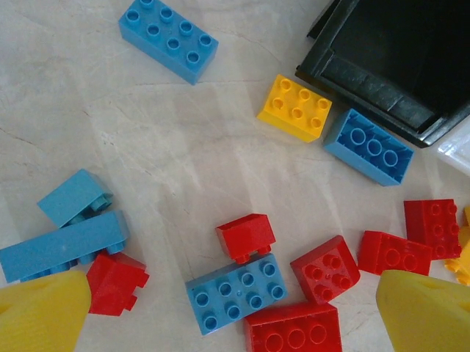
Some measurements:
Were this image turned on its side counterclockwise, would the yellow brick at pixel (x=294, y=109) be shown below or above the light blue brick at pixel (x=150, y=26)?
above
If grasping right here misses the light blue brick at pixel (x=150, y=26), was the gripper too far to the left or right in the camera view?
right
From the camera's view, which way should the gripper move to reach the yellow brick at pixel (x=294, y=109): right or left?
right
